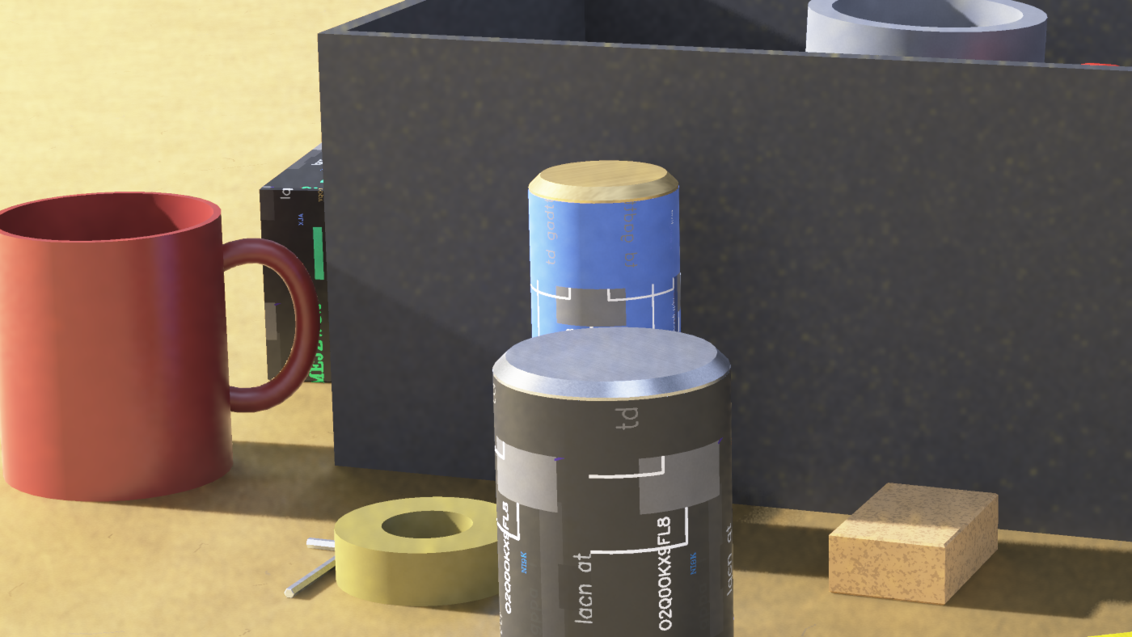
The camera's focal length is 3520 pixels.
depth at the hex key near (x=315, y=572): 1.23 metres
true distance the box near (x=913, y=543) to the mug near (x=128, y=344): 0.32 metres
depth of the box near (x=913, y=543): 1.19 metres
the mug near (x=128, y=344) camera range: 1.32 metres
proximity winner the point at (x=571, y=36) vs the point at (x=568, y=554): the point at (x=568, y=554)
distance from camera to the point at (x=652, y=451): 1.07 metres
